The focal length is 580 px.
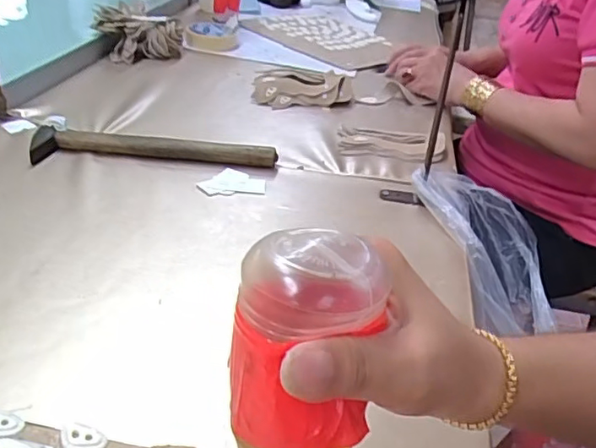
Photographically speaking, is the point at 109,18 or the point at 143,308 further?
the point at 109,18

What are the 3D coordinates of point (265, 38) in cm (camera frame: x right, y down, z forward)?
(-5.9, -33.4, 104.4)

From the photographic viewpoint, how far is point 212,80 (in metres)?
0.824

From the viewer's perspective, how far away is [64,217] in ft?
1.649

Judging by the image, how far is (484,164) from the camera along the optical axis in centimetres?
84.0

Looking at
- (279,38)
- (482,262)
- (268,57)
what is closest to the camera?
(482,262)

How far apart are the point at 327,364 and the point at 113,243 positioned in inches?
13.40

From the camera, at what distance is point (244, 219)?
53.4 centimetres

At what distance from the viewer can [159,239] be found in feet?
1.616

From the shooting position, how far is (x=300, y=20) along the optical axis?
1.158m

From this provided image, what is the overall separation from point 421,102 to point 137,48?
0.431 m

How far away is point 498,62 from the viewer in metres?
0.940

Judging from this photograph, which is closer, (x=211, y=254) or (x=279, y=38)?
(x=211, y=254)

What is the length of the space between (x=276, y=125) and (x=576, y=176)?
0.400 metres

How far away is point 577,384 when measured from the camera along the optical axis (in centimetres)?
26.6

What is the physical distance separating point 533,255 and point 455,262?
19.8cm

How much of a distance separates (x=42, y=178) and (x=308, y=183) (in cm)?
26.1

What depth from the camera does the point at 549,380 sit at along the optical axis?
0.263 m

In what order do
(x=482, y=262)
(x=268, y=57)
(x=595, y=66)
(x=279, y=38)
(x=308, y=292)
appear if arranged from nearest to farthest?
(x=308, y=292)
(x=482, y=262)
(x=595, y=66)
(x=268, y=57)
(x=279, y=38)

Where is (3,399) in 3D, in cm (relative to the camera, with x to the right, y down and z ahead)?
(-17.3, 10.3, 34.0)

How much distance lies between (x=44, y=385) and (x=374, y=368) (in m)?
0.242

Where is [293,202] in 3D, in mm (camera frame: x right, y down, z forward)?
(-5, -21, 567)

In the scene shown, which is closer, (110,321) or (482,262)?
(110,321)
